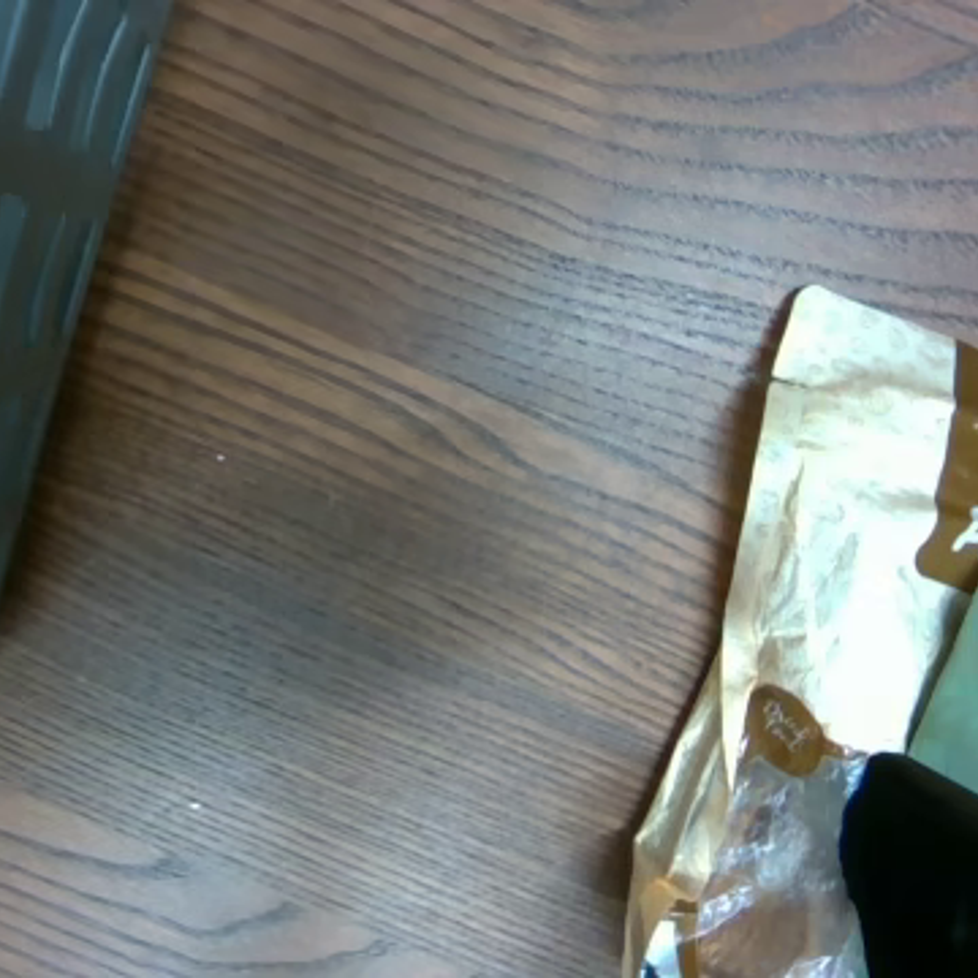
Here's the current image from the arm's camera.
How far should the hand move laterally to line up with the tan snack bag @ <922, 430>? Right by 13.5 cm.
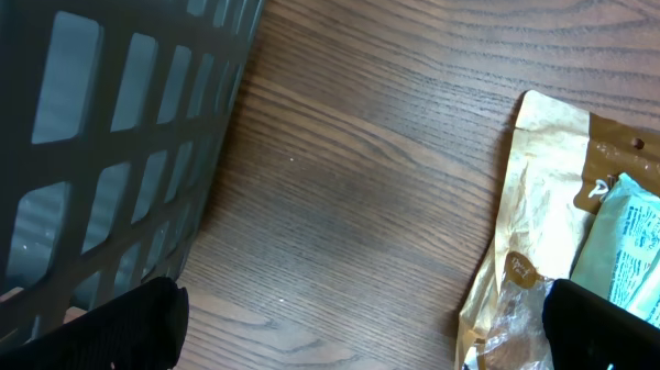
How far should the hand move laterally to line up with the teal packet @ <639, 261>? Right by 15.7 cm.
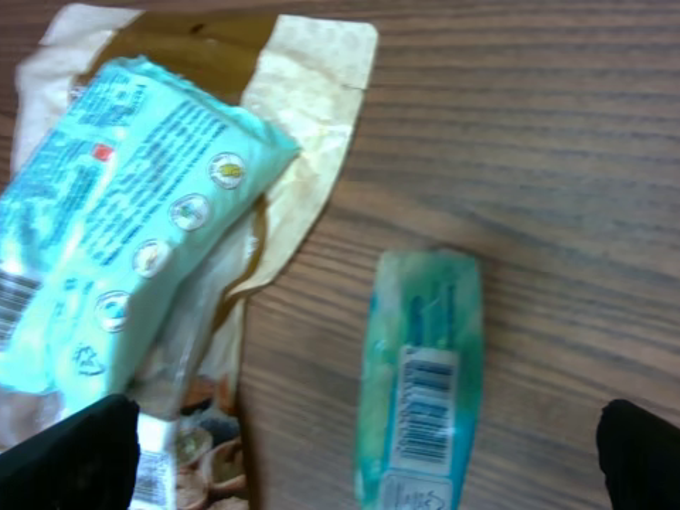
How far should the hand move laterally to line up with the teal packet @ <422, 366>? Right by 1.2 cm.
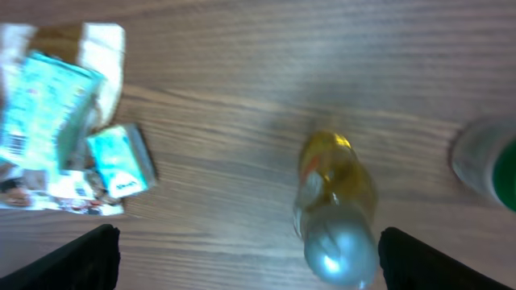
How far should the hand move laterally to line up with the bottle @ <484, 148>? Right by 17.2 cm.
